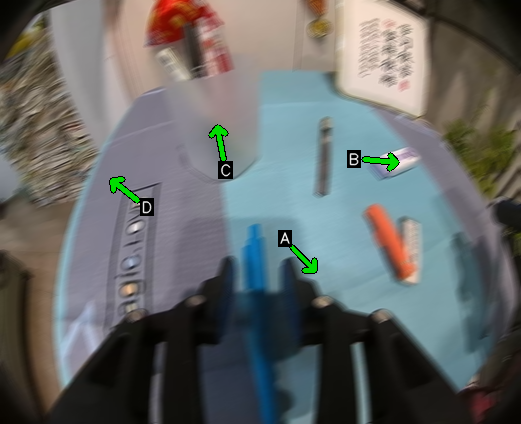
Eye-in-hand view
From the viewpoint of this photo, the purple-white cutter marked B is 6.9 inches away.
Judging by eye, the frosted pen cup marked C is 5.0 inches from the camera.
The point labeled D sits 6.9 inches from the camera.
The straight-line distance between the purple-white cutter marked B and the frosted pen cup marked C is 7.1 inches.
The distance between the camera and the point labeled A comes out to 5.1 inches.
